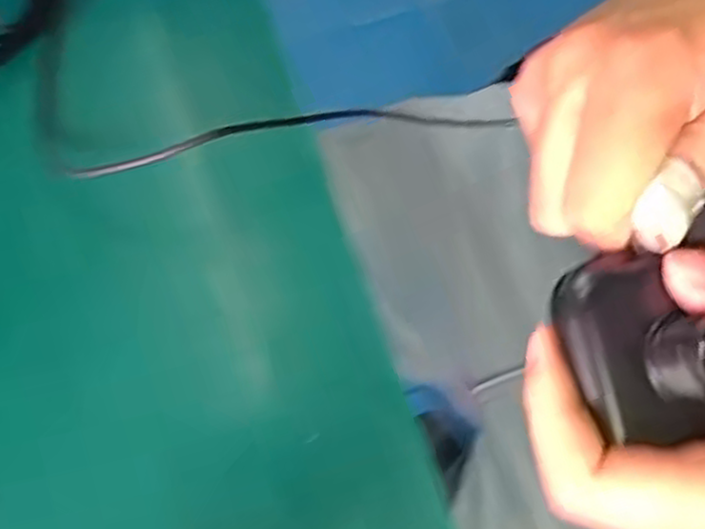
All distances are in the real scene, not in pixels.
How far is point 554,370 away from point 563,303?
0.019m

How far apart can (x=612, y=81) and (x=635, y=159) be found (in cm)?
2.2

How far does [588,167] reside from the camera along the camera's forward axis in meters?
0.203

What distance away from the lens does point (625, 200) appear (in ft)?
0.650

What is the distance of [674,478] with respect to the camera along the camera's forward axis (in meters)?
0.177

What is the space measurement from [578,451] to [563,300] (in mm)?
40

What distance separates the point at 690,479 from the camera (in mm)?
176

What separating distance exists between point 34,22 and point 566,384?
0.863ft

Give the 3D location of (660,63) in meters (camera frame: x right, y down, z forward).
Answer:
(0.079, -0.052, 0.192)

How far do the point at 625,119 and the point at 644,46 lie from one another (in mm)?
19

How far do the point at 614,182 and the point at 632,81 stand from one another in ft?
0.086

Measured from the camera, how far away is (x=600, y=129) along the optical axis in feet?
0.656

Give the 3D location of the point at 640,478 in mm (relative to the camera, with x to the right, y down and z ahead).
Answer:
(67, 50, 178)

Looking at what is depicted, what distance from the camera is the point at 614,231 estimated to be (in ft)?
0.660

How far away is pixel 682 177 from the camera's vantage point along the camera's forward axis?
20.0 centimetres

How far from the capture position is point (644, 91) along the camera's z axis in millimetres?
194

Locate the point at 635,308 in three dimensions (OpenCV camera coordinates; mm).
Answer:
(79, 12, 210)

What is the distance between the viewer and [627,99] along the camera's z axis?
19.5 cm
